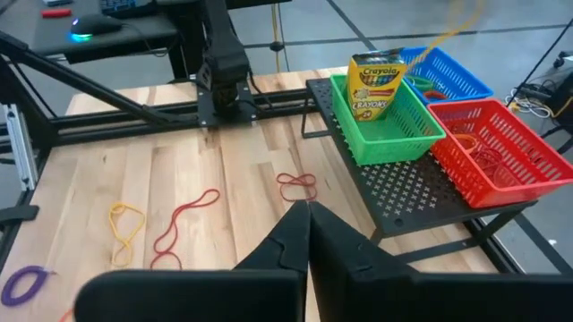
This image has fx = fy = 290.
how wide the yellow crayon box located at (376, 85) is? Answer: 75 millimeters
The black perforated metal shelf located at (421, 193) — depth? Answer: 365 millimeters
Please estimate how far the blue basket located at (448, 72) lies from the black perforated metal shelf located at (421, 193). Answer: 248 millimeters
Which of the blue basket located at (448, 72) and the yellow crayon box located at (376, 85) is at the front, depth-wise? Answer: the yellow crayon box
